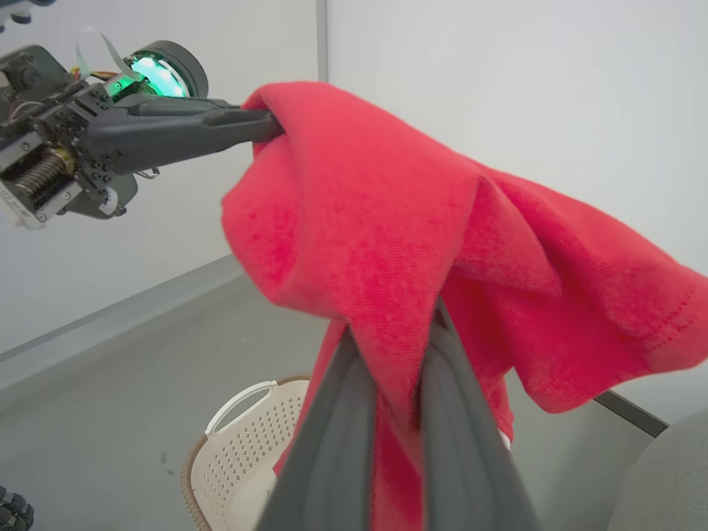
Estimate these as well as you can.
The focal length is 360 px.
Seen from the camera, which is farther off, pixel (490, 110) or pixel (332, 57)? pixel (332, 57)
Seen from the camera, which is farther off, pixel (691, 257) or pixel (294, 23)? pixel (294, 23)
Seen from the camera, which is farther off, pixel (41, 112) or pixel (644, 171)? pixel (644, 171)
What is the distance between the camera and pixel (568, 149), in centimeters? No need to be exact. 63
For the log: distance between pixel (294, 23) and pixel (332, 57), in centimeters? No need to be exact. 17
